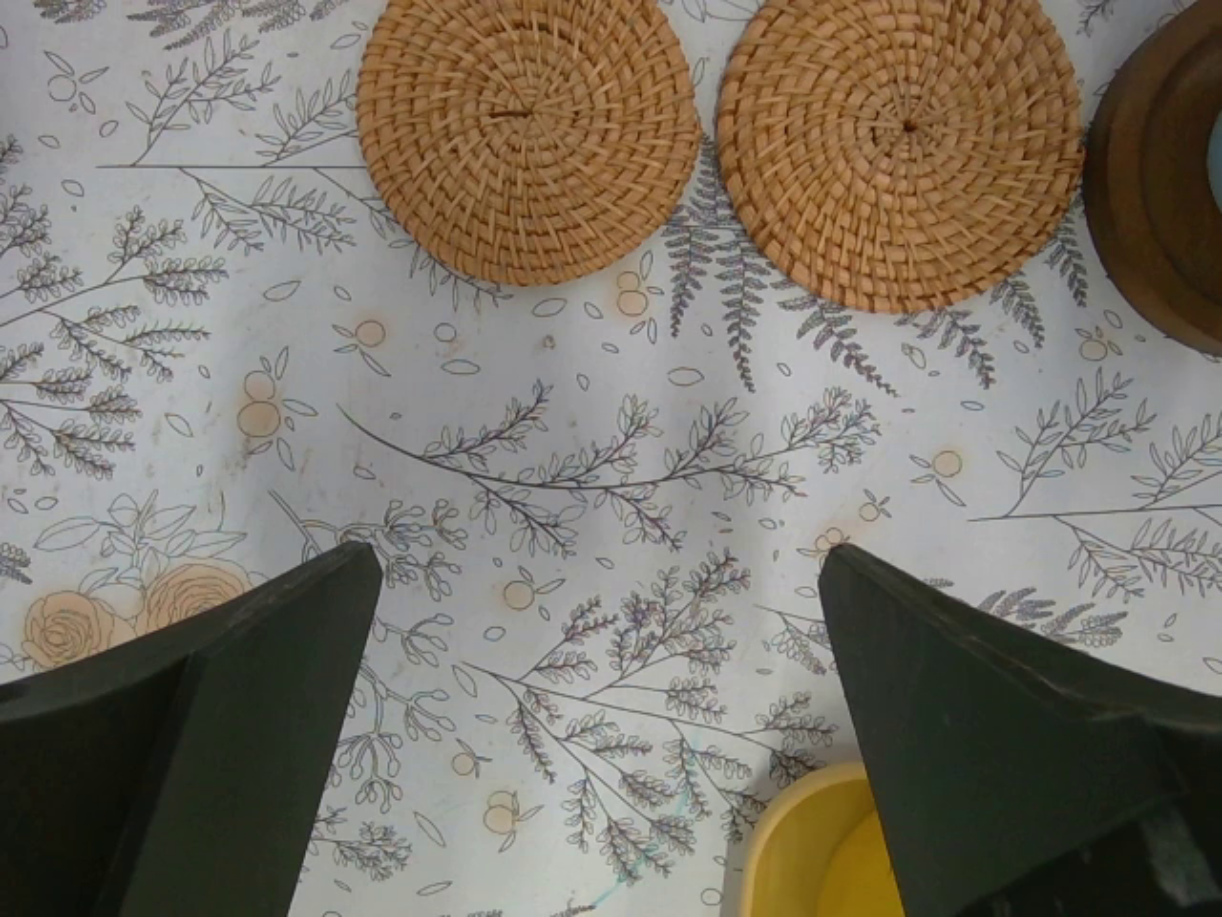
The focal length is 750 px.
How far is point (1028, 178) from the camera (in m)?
0.213
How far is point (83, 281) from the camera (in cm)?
21.9
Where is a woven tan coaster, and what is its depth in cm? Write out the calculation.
Position in the image: (902, 134)
Edge pixels: (720, 156), (1081, 156)
Span in pixels = 1081 - 720 = 361 px
Physical span: about 10.5 cm
Depth = focal length * physical span / span in pixels = 750 * 10.5 / 361 = 21.8 cm
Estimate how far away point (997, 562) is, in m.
0.223
